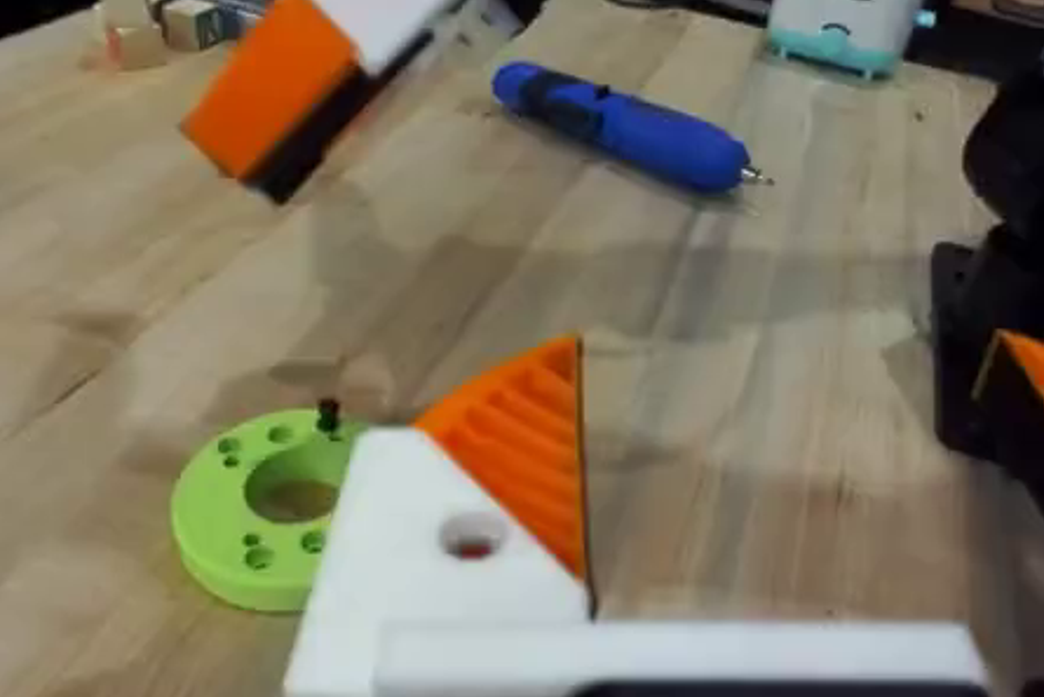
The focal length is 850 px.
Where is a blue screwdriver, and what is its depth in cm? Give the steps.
Pixel: (674, 144)
Endpoints: (494, 87), (767, 178)
Apparent span = √((767 − 494)² + (178 − 87)²) = 288 px
Actual span ≈ 21.5 cm
Distance = focal length × actual span / apparent span = 850 × 21.5 / 288 = 63.5 cm
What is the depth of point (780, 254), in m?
0.55
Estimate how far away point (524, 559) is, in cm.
12.5
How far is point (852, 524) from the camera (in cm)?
37.6
